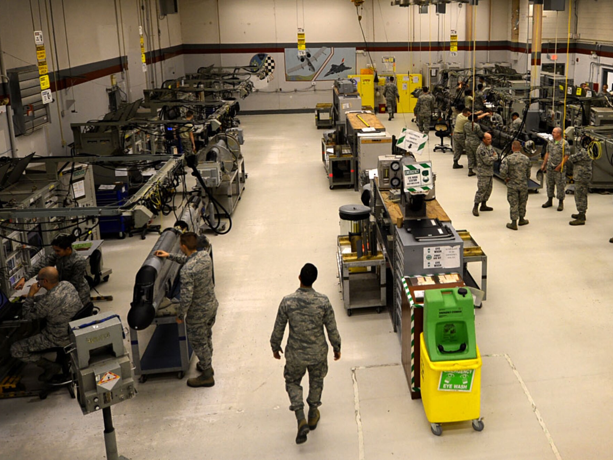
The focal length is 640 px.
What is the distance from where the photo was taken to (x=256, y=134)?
20487 millimetres

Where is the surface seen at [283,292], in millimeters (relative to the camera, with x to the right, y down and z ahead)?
(-298, 813, 8410)

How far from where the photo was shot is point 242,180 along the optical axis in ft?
44.3

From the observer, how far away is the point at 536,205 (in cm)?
1177

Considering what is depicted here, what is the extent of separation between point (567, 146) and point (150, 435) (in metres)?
8.56

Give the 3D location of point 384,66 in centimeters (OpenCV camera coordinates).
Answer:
(298, -620, 2441)

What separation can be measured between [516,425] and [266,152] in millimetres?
13096

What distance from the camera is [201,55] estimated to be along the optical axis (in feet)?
79.3

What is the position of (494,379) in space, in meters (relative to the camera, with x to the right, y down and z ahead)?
(1.80, 1.44, 6.15)

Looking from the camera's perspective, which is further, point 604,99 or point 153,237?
point 604,99

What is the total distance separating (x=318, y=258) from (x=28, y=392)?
448 centimetres

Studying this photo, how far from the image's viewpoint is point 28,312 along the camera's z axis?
612cm

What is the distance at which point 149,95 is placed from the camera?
15676 mm

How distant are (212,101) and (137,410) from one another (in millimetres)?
9820

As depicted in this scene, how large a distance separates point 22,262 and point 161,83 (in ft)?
41.3

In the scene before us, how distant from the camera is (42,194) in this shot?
7.95 m

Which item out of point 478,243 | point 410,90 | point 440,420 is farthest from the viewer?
point 410,90

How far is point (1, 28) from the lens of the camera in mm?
9385

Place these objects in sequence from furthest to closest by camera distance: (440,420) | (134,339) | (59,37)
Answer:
(59,37) → (134,339) → (440,420)

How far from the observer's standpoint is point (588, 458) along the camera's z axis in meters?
5.01

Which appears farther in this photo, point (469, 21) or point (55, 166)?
point (469, 21)

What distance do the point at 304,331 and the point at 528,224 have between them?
6.65m
